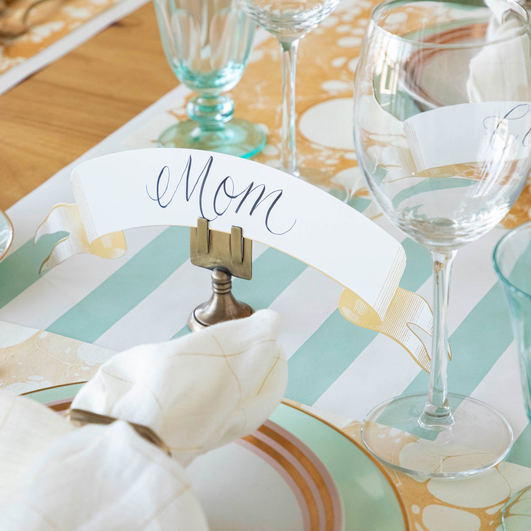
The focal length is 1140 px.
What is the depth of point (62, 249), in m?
0.65
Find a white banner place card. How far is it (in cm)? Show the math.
Position in the image: (258, 219)
Endpoints: (72, 174), (428, 307)
Size in pixels = √((428 - 72)² + (307 - 174)²) = 380 px
True size ≈ 18.7 cm
Depth = focal length · true size / size in pixels = 1140 · 18.7 / 380 = 56.1 cm
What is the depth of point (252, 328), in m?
0.48
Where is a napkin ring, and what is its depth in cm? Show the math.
Position in the image: (106, 419)
Endpoints: (66, 412), (169, 449)
Size in pixels = √((169 - 66)² + (449 - 412)²) = 109 px
True size ≈ 4.2 cm
Depth = focal length · true size / size in pixels = 1140 · 4.2 / 109 = 43.9 cm
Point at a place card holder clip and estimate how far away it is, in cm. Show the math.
Position in the image: (223, 270)
Endpoints: (219, 231), (219, 321)
Size in pixels = 321 - 231 = 90 px
True size ≈ 4.7 cm
Depth = focal length · true size / size in pixels = 1140 · 4.7 / 90 = 59.5 cm
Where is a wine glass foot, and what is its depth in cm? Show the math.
Position in the image: (437, 445)
Endpoints: (361, 433), (511, 442)
Size in pixels = √((511 - 361)² + (442 - 433)²) = 150 px
True size ≈ 7.2 cm
Depth = focal length · true size / size in pixels = 1140 · 7.2 / 150 = 54.7 cm
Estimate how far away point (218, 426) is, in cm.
45.3
